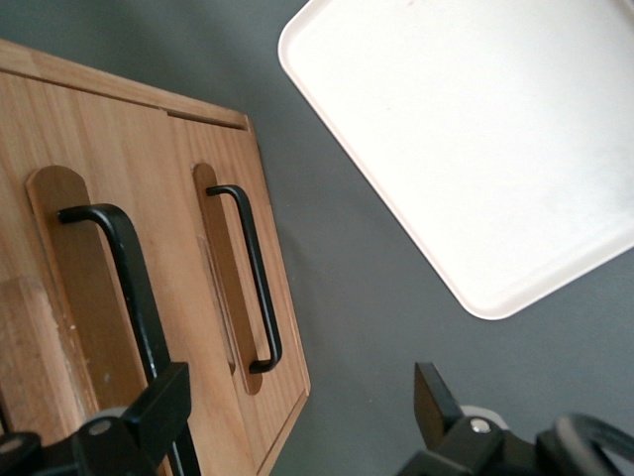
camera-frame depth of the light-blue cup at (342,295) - no light-blue cup in this image
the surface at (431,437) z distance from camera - 11.0 cm
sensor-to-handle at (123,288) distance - 17.7 cm
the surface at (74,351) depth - 17.9 cm
